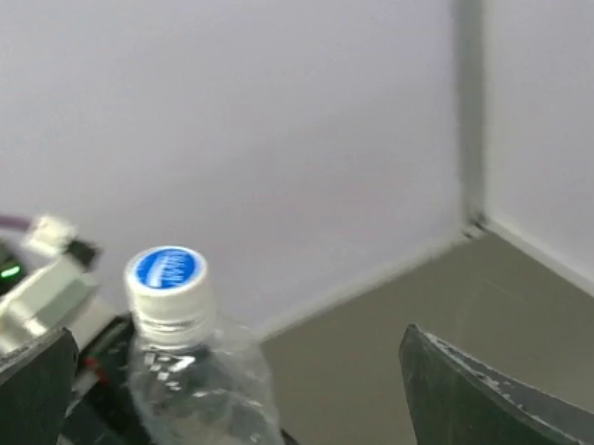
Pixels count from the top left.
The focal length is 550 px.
- After turning the picture upside down, would the cap at pixel 169,286 end up nearer the bottom edge than the bottle at pixel 200,373?
- Yes
- Pushed sideways the short way to the frame's border, which border does the cap at pixel 169,286 hit, left or right?
- Left
- Compared with the left side of the image, does the right side show more or less of the bottle at pixel 200,373?
- Less
- If this image were displayed normally, would the cap at pixel 169,286 show up on the right or left half?
- Left
